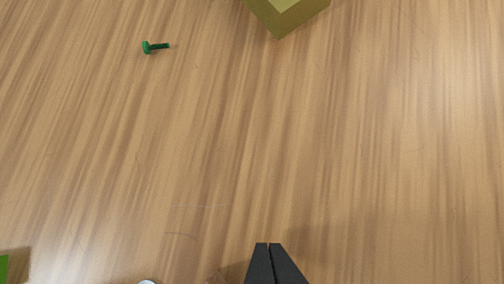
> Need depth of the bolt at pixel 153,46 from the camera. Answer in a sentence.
The camera is 0.188 m from the bolt at pixel 153,46.
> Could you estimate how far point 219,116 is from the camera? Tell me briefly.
Maybe 0.178 m.
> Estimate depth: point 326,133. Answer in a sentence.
Point 326,133 sits about 0.171 m away.
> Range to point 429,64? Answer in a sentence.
Its depth is about 0.181 m.
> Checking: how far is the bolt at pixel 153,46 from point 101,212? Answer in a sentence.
The distance is about 0.121 m.
